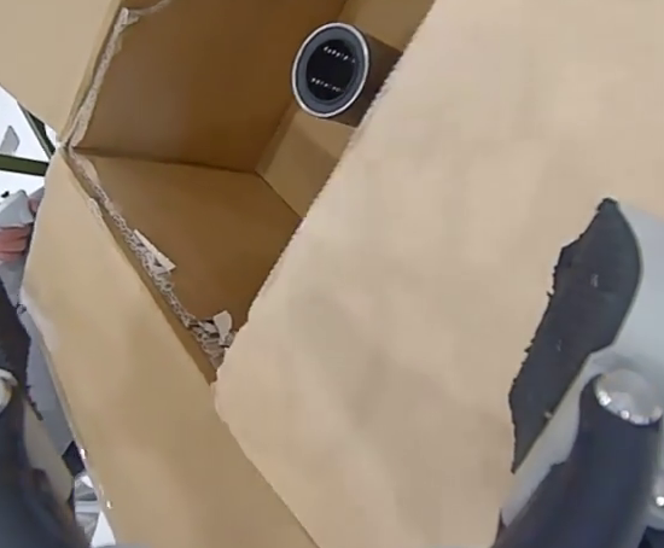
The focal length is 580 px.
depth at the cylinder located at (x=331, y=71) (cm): 31.3
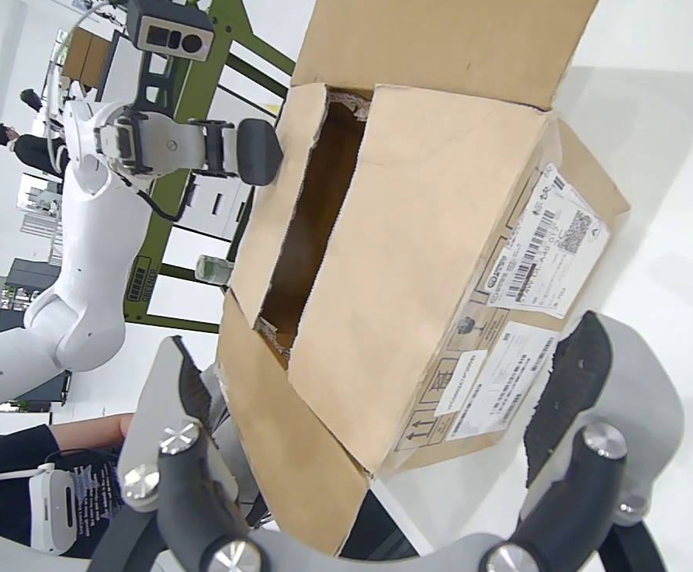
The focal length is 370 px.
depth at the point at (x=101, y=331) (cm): 56.1
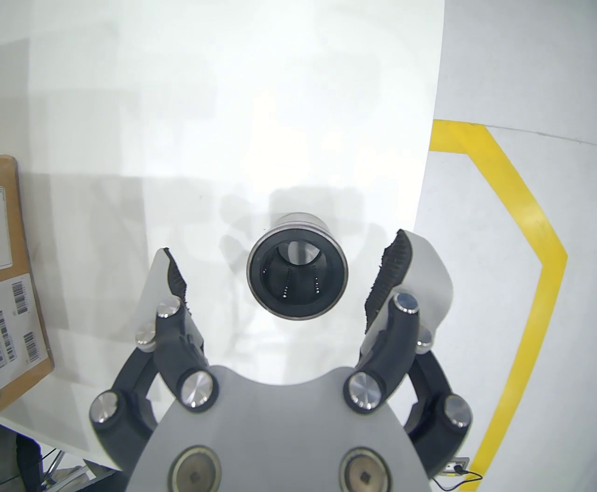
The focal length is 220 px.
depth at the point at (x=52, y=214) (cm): 19.4
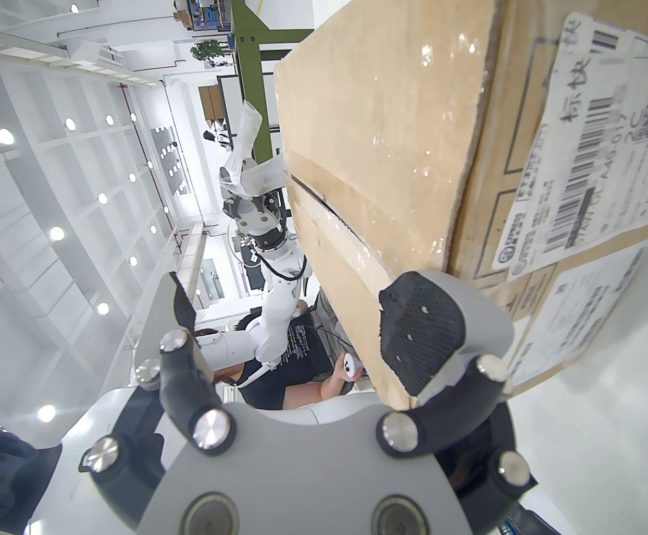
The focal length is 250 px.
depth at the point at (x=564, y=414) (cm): 21.3
